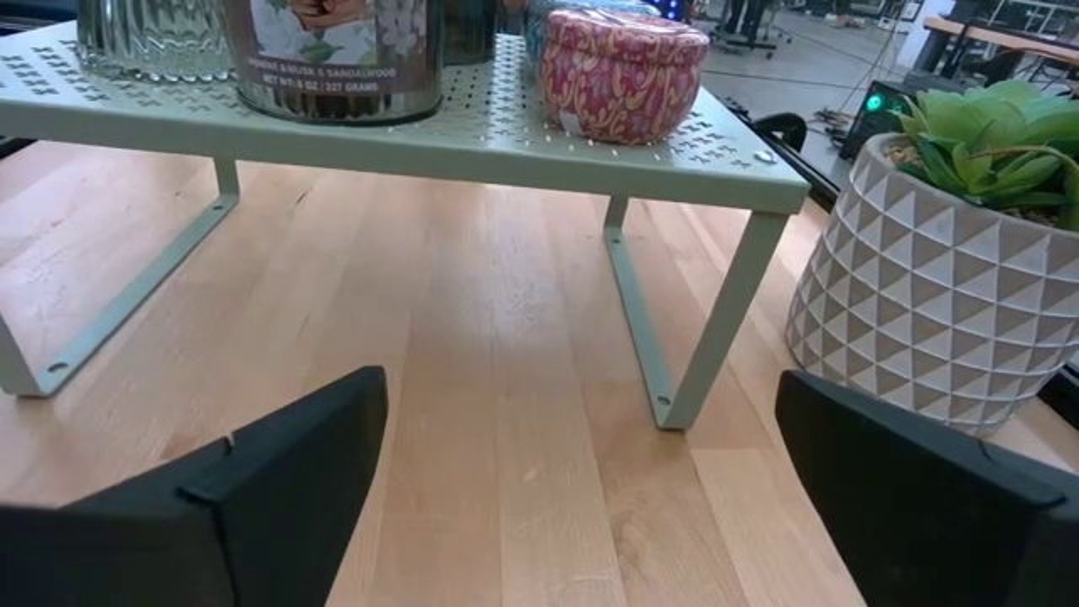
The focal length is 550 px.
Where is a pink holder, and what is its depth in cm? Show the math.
Position in the image: (619, 69)
Opposite edges: (542, 64), (696, 90)
Apparent size = √((696 − 542)² + (90 − 64)²) = 156 px
Physical size ≈ 5.7 cm
Distance from the camera = focal length × physical size ÷ apparent size = 550 × 5.7 ÷ 156 = 20.1 cm
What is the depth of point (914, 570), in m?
0.074
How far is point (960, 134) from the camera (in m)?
0.257
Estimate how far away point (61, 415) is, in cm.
23.2
